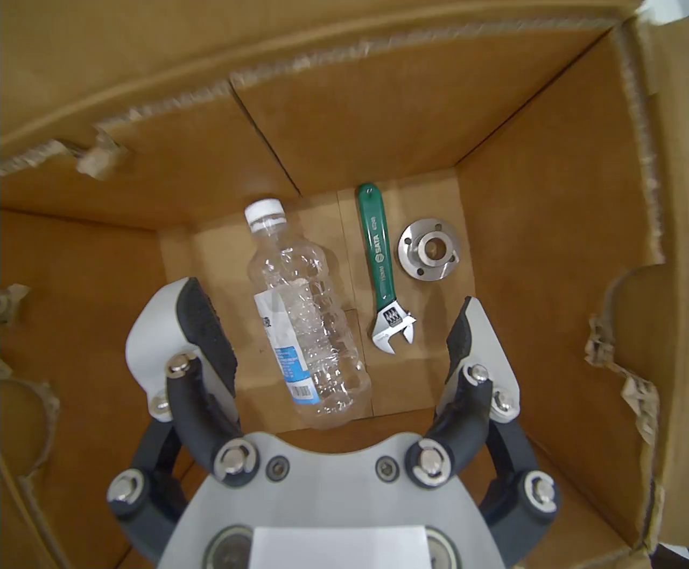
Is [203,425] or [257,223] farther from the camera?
[257,223]

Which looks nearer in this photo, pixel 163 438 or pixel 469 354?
pixel 163 438

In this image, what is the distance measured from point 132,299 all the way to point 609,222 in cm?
30.8

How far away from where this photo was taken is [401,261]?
9.18 inches

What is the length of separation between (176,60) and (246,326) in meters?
0.206

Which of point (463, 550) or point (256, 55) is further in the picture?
point (256, 55)

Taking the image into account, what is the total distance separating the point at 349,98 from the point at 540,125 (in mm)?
104

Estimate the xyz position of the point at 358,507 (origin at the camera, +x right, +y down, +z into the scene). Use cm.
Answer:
(0.5, 4.5, 5.1)

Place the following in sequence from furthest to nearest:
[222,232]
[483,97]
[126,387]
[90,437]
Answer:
[222,232]
[126,387]
[90,437]
[483,97]

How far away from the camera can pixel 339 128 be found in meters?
0.135

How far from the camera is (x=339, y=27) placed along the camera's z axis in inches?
3.17

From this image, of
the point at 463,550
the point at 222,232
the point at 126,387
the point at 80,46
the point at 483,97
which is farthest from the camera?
the point at 222,232

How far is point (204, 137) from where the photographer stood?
0.121 m

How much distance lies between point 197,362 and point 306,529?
54 mm

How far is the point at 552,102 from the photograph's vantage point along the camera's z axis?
4.62 inches

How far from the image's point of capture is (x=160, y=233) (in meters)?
0.245

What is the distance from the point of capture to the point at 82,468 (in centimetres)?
14.1

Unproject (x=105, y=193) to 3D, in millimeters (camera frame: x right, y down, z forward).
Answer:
(-140, -56, 148)

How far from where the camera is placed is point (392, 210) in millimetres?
235

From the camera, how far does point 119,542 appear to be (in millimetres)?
146

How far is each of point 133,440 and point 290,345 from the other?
13.6cm

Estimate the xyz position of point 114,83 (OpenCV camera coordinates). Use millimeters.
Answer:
(-79, -73, 84)

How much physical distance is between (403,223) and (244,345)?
0.191 m
